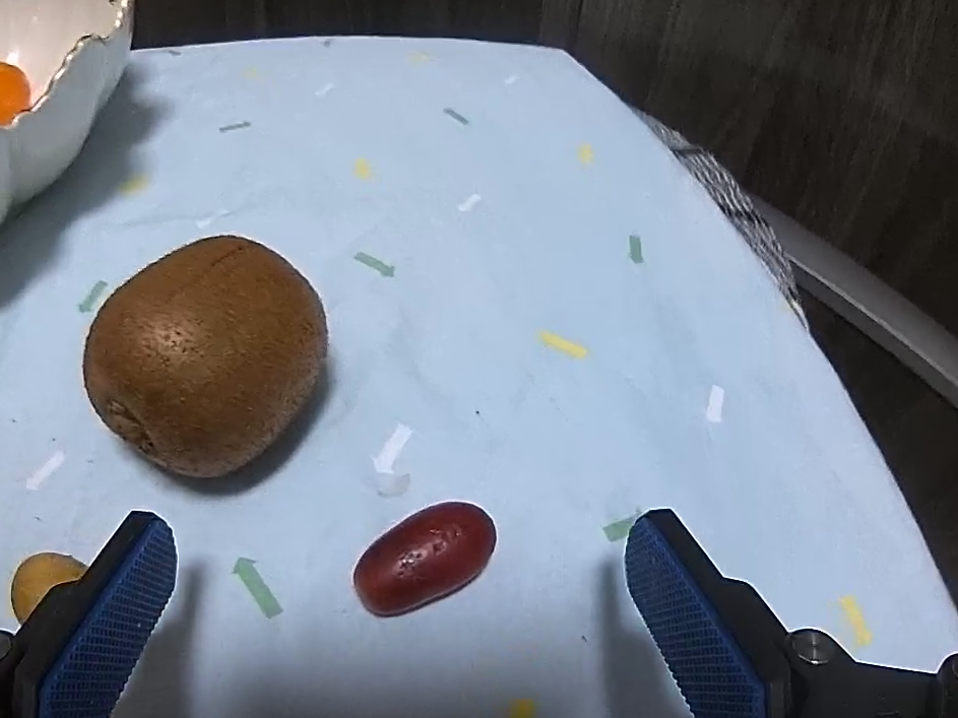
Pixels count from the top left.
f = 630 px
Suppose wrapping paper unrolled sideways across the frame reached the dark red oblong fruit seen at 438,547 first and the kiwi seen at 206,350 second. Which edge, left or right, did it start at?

right

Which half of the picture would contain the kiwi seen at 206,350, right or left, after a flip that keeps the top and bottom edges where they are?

right

